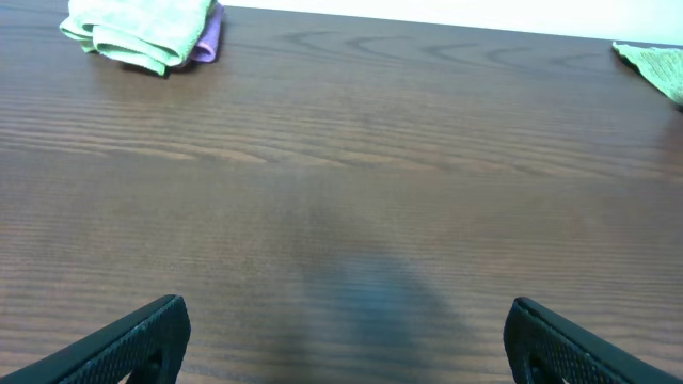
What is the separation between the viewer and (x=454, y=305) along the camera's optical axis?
0.237m

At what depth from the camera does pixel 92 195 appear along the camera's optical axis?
268 mm

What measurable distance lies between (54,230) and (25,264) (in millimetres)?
27

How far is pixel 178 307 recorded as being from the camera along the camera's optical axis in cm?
9.1

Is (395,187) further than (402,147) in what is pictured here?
No

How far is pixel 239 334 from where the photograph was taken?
0.691ft

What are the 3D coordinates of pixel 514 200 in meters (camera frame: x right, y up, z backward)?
(0.153, -0.006, -0.311)

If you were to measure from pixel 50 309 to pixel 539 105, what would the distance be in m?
0.506

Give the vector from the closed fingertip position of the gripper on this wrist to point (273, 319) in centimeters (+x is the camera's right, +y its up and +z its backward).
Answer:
(-4.4, -4.7, -12.4)

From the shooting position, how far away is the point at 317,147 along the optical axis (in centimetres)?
33.2

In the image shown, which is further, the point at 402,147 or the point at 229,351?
the point at 402,147

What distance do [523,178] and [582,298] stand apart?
0.121 metres

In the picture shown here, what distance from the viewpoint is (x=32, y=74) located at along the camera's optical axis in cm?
36.8

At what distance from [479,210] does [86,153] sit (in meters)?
0.344

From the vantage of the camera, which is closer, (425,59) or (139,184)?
(139,184)

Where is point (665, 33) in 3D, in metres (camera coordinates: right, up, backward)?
(0.576, 0.287, -0.618)

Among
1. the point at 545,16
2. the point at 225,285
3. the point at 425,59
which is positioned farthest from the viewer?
the point at 545,16

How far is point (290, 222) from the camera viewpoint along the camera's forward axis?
0.271 m

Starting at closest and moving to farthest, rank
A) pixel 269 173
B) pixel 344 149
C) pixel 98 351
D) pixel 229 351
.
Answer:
pixel 98 351
pixel 229 351
pixel 269 173
pixel 344 149

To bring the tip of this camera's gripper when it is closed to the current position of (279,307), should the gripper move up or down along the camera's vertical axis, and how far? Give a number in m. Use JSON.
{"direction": "down", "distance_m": 0.041}

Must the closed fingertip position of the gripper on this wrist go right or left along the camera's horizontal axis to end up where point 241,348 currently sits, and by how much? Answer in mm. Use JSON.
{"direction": "left", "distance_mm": 61}

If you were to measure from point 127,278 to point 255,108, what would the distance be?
0.206m

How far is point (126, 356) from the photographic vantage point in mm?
70

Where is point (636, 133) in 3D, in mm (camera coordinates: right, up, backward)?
(345, 70, -405)

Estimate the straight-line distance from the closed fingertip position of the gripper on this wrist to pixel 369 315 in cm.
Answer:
14.0

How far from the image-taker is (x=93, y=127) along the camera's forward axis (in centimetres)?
32.1

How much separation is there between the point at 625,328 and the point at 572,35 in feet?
1.867
